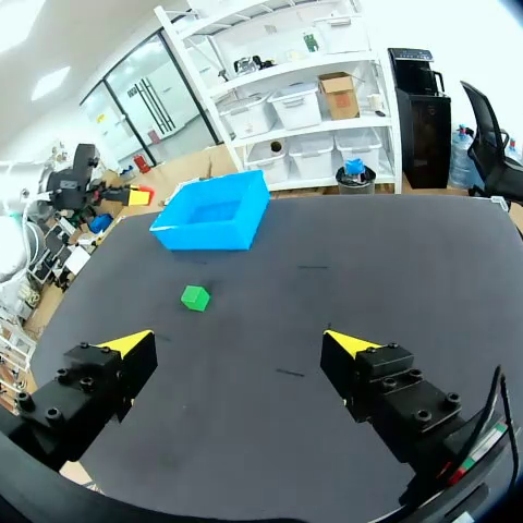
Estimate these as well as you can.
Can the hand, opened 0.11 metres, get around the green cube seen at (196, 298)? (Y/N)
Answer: Y
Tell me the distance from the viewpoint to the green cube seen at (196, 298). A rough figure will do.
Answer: approx. 35 centimetres
